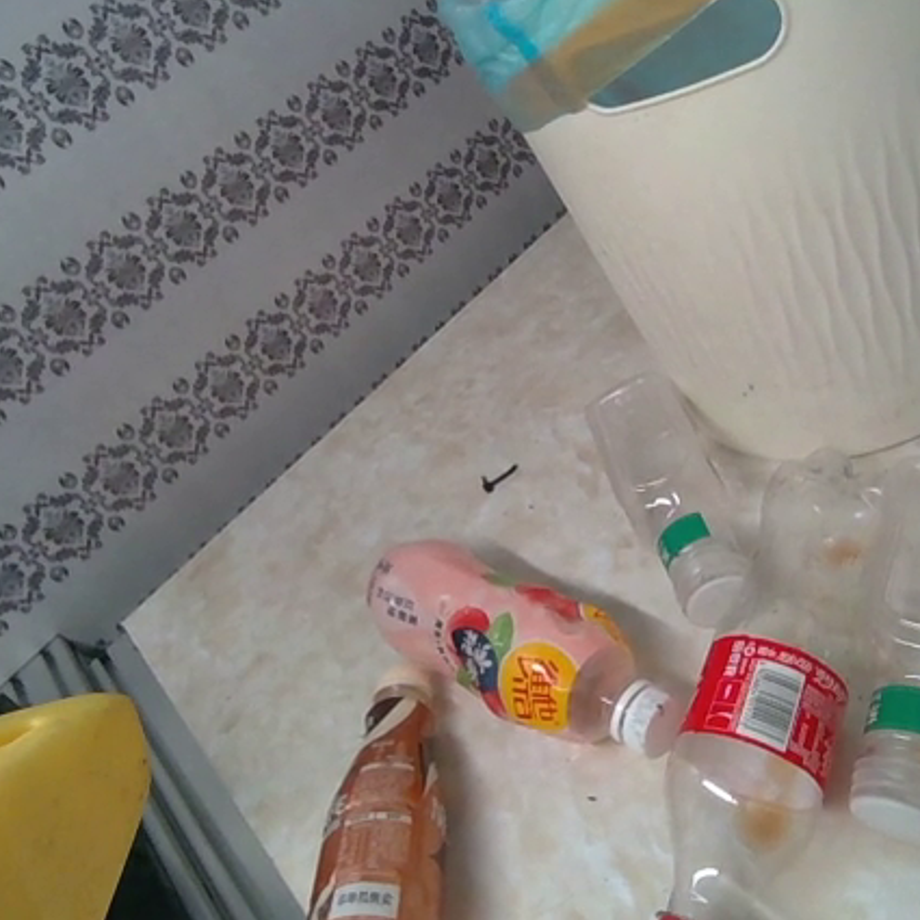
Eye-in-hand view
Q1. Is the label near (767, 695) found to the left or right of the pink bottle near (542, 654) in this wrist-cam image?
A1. right

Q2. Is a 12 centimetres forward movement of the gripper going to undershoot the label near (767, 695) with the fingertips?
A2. Yes.

